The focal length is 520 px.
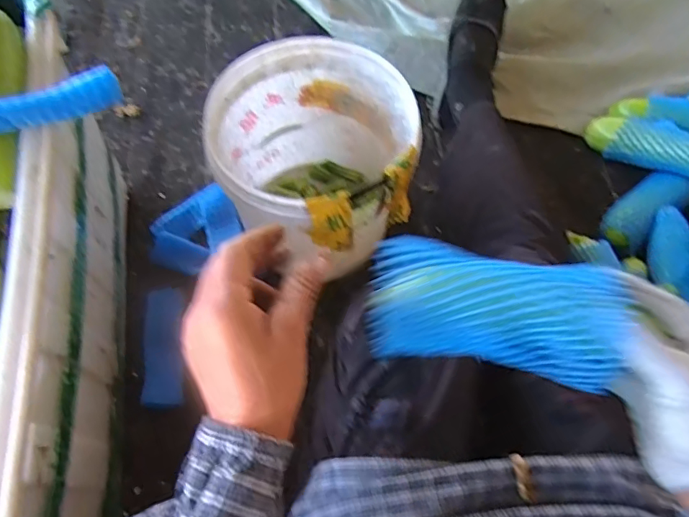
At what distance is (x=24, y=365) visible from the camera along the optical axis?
1.295 ft

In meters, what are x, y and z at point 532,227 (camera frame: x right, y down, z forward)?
(0.222, -0.037, 0.629)

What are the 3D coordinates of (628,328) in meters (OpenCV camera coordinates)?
(0.188, 0.047, 0.354)

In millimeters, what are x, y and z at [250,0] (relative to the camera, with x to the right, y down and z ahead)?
(-195, -534, 1073)

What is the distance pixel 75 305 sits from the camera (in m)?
0.54

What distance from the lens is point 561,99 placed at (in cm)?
95.1

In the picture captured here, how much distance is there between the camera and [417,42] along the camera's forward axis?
37.33 inches

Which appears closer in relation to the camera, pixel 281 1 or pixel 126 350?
pixel 126 350

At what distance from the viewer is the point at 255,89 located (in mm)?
714

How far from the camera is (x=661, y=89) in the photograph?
0.97 metres

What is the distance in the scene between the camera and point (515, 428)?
507mm

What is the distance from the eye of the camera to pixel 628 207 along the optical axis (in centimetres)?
82.2

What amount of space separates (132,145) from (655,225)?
33.82 inches

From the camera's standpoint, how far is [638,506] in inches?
17.08

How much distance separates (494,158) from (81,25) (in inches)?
33.74

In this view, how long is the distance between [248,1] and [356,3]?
22.3cm

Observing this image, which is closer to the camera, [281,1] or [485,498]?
[485,498]

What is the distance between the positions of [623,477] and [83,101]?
581 mm

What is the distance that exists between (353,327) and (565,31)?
80.7 cm

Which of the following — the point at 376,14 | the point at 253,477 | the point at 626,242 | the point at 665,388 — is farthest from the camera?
the point at 376,14

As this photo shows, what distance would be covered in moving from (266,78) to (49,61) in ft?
0.90

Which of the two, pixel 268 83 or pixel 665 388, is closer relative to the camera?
pixel 665 388

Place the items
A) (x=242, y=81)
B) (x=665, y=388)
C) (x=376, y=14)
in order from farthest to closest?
(x=376, y=14) > (x=242, y=81) > (x=665, y=388)
